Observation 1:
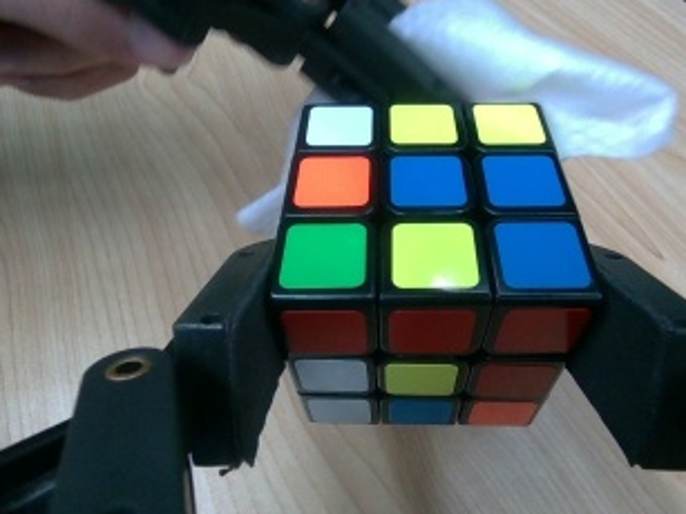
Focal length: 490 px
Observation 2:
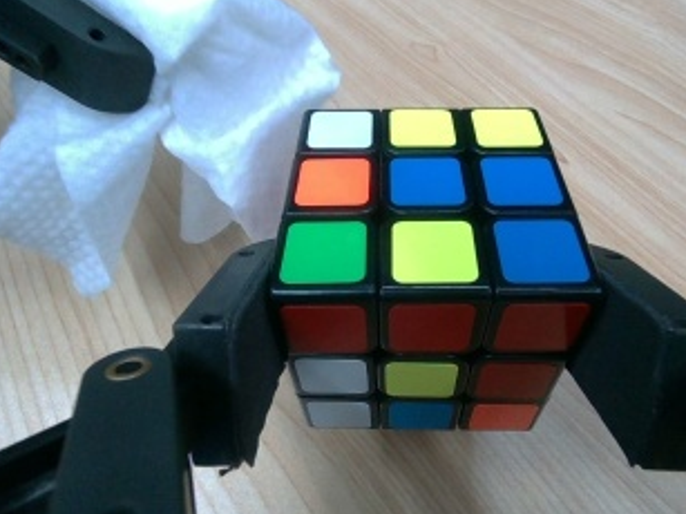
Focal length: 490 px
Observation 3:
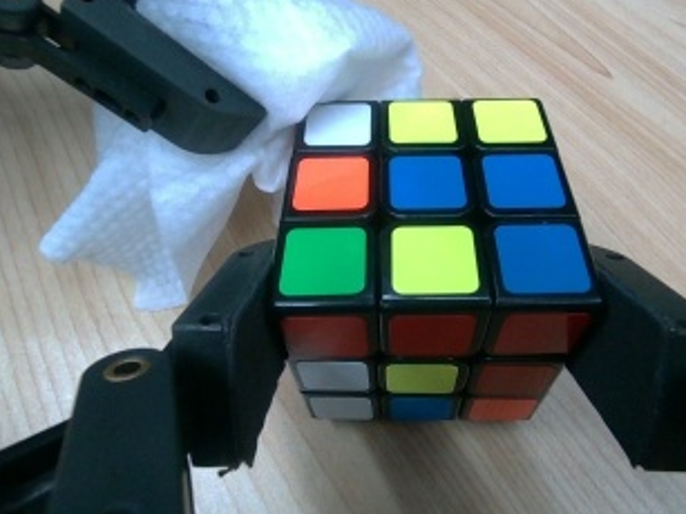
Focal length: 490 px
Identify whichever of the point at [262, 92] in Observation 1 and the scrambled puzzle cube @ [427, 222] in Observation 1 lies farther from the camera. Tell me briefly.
The point at [262, 92] in Observation 1.
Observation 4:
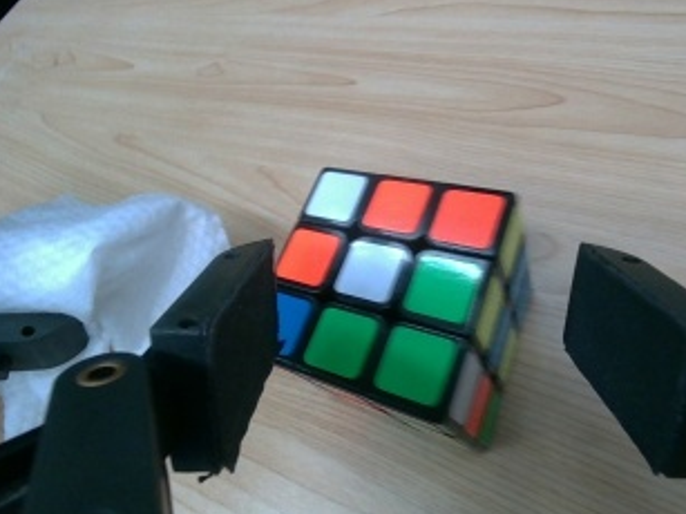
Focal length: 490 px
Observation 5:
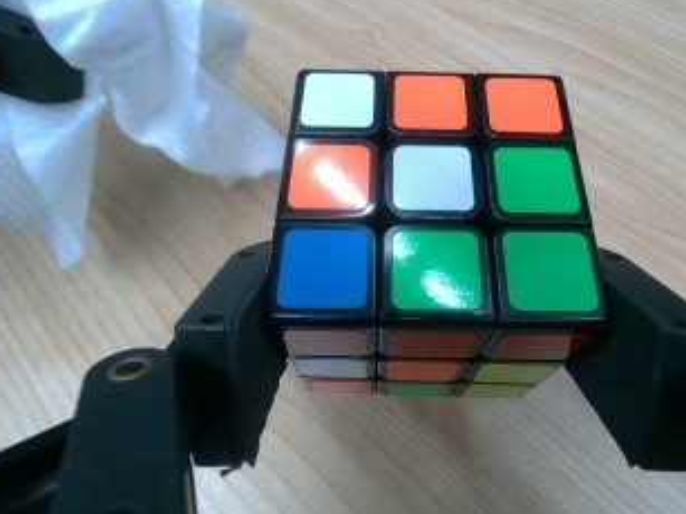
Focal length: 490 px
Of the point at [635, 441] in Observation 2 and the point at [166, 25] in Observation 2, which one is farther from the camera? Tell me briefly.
The point at [166, 25] in Observation 2 is more distant.
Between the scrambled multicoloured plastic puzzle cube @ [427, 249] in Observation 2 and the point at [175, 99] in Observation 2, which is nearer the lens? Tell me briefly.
The scrambled multicoloured plastic puzzle cube @ [427, 249] in Observation 2 is nearer.
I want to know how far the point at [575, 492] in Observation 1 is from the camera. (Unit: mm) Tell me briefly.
Roughly 158 mm.
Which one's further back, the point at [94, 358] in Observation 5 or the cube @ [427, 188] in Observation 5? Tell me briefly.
Looks like the point at [94, 358] in Observation 5.
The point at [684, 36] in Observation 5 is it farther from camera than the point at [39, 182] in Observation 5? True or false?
True.
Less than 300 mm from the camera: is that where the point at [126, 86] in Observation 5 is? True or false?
True.
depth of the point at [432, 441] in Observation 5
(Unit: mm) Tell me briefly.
About 161 mm.
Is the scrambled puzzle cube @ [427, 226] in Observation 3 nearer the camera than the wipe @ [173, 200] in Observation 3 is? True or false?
True.
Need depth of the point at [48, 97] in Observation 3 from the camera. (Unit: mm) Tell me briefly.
The depth is 204 mm.
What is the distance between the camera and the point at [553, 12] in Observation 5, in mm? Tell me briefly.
Approximately 266 mm.
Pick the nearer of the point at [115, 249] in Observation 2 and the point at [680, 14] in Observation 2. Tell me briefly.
The point at [115, 249] in Observation 2, it seems.
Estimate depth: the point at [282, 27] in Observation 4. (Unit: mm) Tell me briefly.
That's 281 mm.
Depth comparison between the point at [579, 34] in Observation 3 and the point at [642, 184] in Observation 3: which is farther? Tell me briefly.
The point at [579, 34] in Observation 3 is further away.
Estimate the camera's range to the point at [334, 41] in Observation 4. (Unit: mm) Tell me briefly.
About 256 mm from the camera.
